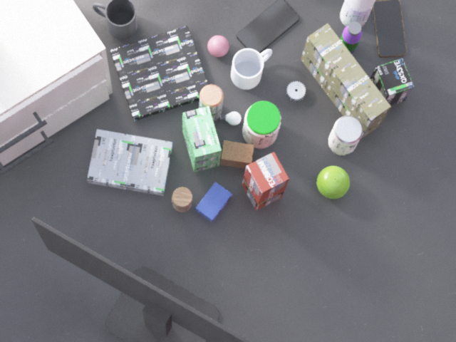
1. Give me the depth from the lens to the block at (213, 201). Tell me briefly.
The camera depth at the block at (213, 201) is 3.07 m.
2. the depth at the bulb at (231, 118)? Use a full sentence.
The bulb at (231, 118) has a depth from the camera of 3.11 m.
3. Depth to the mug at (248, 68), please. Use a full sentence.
The mug at (248, 68) appears at a camera distance of 3.17 m.
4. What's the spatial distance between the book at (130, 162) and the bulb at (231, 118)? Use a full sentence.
The book at (130, 162) and the bulb at (231, 118) sit about 0.26 m from each other.
